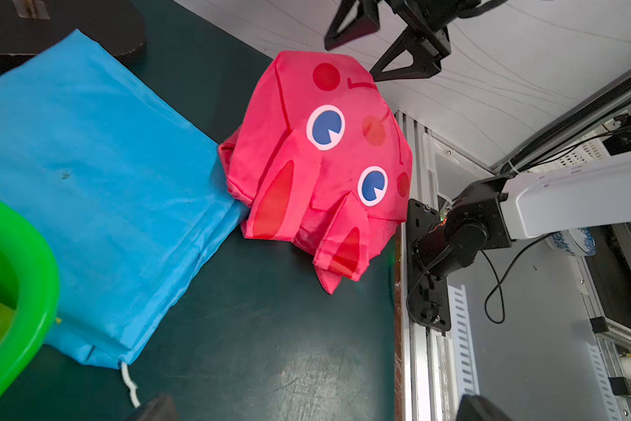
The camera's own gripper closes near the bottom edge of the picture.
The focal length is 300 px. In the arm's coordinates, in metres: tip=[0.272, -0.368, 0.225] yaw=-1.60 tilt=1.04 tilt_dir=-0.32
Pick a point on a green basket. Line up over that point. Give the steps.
Green basket: pixel (9, 263)
Spot straight below the gripper: (211, 419)
Offset right in the image ≈ -0.140 m
Offset up in the image ≈ 0.074 m
Image right, in the arm's axes = (cos(yaw), sin(yaw)) = (cos(-1.60), sin(-1.60)) = (-0.029, -1.000)
Image up, in the arm's axes = (-sin(yaw), cos(yaw)) = (1.000, -0.029)
Move = offset right · image right + offset up · image up = -0.140 · (-0.029, -1.000) + 0.074 · (1.000, -0.029) = (0.078, 0.138) m
Goal = tip + move = (0.272, -0.368) + (0.078, 0.138) = (0.350, -0.230) m
Length of the move = √(0.078² + 0.138²) = 0.159 m
Already lined up (within 0.02 m)? 0.159 ≥ 0.02, so no
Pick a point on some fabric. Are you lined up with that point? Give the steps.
Fabric: pixel (65, 139)
Spot straight below the gripper: (211, 419)
Offset right in the image ≈ -0.167 m
Offset up in the image ≈ 0.206 m
Image right, in the arm's axes = (cos(yaw), sin(yaw)) = (cos(-1.60), sin(-1.60)) = (-0.029, -1.000)
Image up, in the arm's axes = (-sin(yaw), cos(yaw)) = (1.000, -0.029)
Move = offset right · image right + offset up · image up = -0.167 · (-0.029, -1.000) + 0.206 · (1.000, -0.029) = (0.211, 0.161) m
Goal = tip + move = (0.272, -0.368) + (0.211, 0.161) = (0.483, -0.207) m
Length of the move = √(0.211² + 0.161²) = 0.265 m
Lined up (within 0.02 m)? 0.265 ≥ 0.02, so no
